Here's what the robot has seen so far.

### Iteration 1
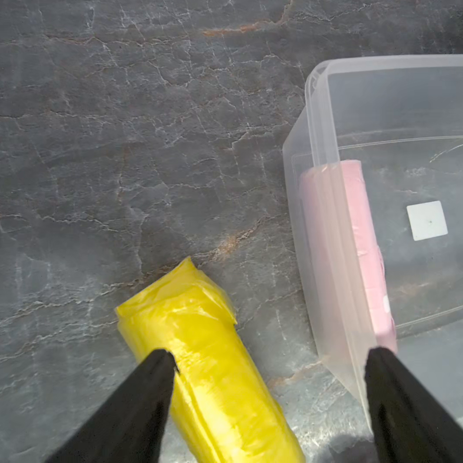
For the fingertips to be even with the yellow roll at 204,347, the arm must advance 1.9 inches.

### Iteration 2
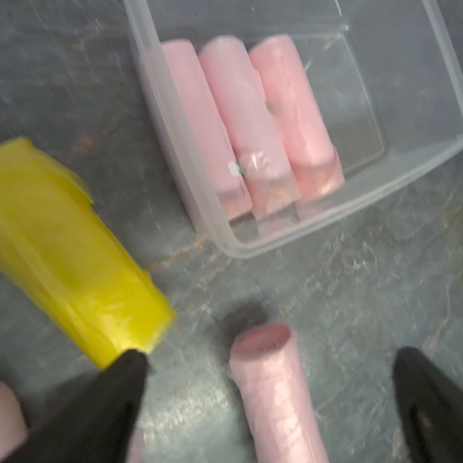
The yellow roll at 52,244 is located 5.3 inches from the end effector's fingertips.

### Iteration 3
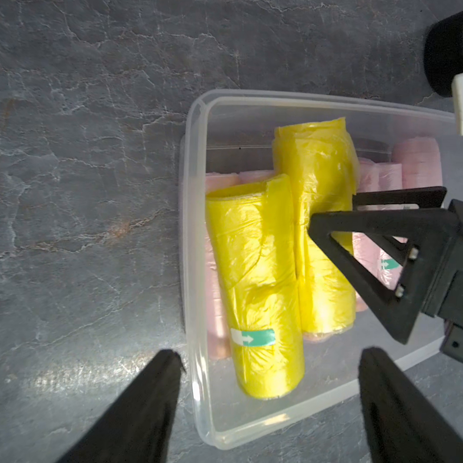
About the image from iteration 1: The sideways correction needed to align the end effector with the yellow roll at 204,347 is 1.3 inches to the left.
